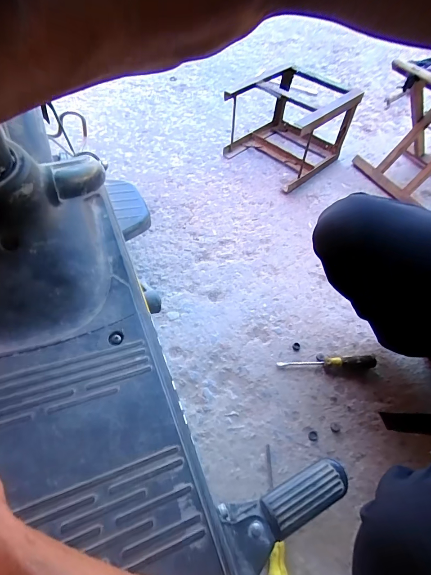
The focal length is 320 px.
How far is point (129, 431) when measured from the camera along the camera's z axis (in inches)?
11.13

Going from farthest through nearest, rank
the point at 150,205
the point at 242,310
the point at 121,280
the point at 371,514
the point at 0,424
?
the point at 150,205 > the point at 242,310 > the point at 121,280 > the point at 0,424 > the point at 371,514

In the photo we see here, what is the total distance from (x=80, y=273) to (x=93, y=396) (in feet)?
0.430

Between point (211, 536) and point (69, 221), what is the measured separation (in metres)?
0.325

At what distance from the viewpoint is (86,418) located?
0.281m

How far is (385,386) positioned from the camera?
0.630 metres

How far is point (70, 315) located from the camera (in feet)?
1.104

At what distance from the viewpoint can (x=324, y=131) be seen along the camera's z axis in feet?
3.760

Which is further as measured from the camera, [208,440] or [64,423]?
[208,440]

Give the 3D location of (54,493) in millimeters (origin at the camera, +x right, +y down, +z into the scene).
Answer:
(-125, 160, 249)

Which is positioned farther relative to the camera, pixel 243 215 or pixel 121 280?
pixel 243 215

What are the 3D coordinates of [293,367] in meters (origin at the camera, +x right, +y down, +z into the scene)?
(0.155, 0.160, 0.639)

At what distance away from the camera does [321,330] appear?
0.695m

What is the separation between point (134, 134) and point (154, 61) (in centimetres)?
96.8

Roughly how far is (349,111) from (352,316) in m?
0.608

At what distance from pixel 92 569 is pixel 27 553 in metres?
0.039

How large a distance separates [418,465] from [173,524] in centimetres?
49.7

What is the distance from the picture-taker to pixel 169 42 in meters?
0.194

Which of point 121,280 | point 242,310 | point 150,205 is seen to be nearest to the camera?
point 121,280

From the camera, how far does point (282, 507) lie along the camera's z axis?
307 mm

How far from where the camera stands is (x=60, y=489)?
25.1cm

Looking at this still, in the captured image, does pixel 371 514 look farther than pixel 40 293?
No

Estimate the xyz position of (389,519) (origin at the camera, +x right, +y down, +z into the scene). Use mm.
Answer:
(128, 171, 236)
